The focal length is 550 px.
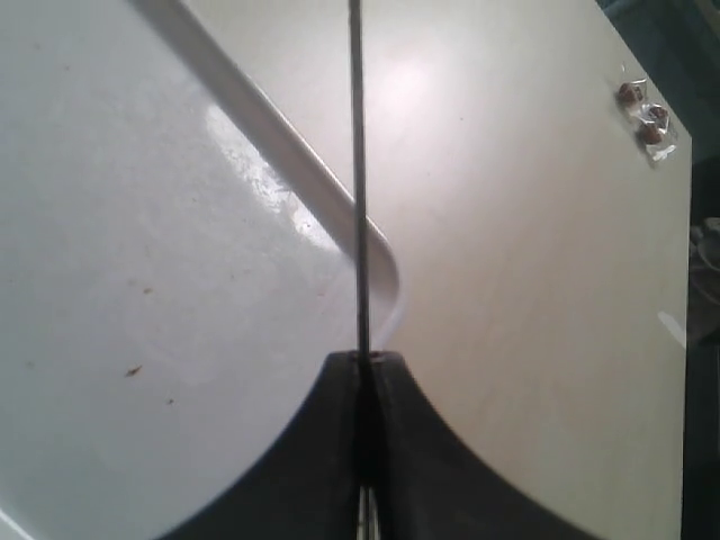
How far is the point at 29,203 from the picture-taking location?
0.181 metres

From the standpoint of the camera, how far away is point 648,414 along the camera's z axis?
1.275ft

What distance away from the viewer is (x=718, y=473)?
1.297 feet

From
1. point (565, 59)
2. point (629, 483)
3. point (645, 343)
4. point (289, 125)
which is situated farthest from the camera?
point (565, 59)

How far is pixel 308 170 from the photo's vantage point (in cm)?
26.1

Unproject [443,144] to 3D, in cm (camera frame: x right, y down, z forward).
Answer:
(5.4, -6.4, 35.2)

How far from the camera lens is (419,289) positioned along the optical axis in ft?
0.936

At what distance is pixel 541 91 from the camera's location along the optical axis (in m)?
0.481

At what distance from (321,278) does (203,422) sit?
8.1cm

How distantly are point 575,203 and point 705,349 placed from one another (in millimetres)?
176

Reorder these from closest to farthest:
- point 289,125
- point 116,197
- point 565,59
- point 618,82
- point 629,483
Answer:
point 116,197, point 289,125, point 629,483, point 565,59, point 618,82

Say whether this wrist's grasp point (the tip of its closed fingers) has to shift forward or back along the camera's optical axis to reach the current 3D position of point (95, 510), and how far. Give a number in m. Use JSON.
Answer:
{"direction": "forward", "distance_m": 0.042}

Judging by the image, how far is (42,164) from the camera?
0.188m

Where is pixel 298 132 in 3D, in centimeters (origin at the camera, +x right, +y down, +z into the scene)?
(-2.9, -5.6, 27.2)

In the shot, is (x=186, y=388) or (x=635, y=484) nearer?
(x=186, y=388)

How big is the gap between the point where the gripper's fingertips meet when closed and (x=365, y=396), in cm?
1.7

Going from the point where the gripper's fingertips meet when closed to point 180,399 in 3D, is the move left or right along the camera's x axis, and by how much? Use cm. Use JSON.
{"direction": "left", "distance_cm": 6.2}

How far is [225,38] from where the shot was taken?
0.264 m

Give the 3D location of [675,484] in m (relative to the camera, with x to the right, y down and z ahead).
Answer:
(0.214, 0.162, 0.378)

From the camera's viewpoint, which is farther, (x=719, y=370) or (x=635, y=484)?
(x=719, y=370)

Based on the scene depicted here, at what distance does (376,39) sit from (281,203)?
154 mm

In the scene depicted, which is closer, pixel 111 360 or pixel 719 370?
pixel 111 360

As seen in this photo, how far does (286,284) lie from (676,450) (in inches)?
12.90

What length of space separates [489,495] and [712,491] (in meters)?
0.422

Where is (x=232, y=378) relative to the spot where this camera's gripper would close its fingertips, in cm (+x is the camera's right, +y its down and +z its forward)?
(-4.8, 1.7, 8.3)

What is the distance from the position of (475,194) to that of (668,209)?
329mm

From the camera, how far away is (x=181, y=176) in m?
0.221
